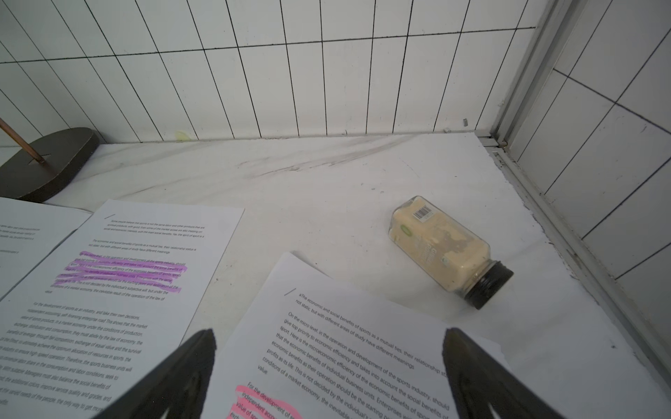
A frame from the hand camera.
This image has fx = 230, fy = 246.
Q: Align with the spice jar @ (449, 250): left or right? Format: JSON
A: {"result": "right"}
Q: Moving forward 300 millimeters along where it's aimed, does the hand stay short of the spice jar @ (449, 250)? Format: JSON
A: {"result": false}
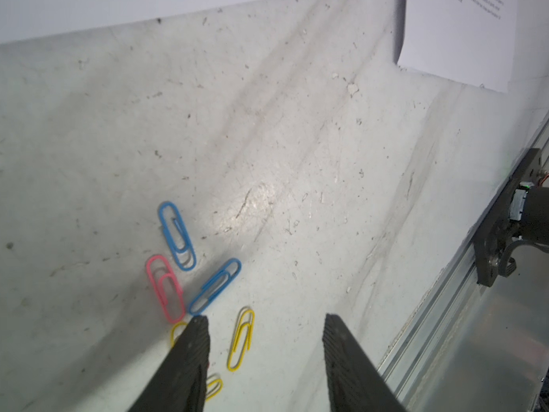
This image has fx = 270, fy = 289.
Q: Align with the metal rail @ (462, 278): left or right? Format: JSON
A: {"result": "right"}
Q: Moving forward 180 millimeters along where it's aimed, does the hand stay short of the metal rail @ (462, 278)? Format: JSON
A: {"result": false}
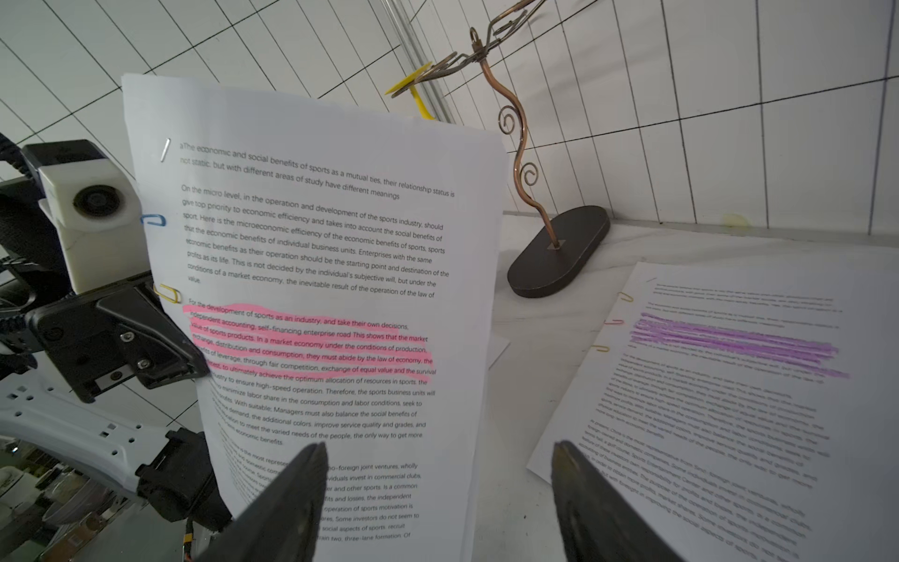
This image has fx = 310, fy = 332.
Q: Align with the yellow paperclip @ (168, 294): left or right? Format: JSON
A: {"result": "left"}
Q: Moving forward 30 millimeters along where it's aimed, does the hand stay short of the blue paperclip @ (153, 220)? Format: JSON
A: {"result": true}
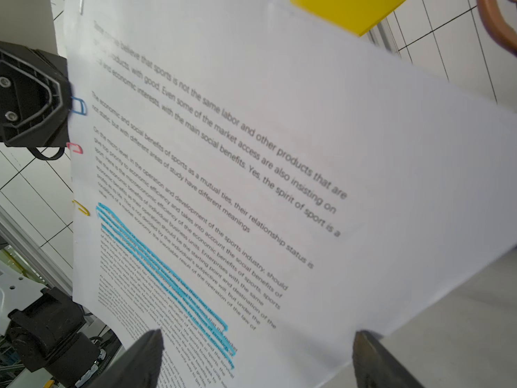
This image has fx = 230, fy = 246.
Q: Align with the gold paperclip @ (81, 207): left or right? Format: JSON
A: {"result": "left"}
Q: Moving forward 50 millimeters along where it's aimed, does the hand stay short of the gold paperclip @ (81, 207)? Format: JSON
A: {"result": true}
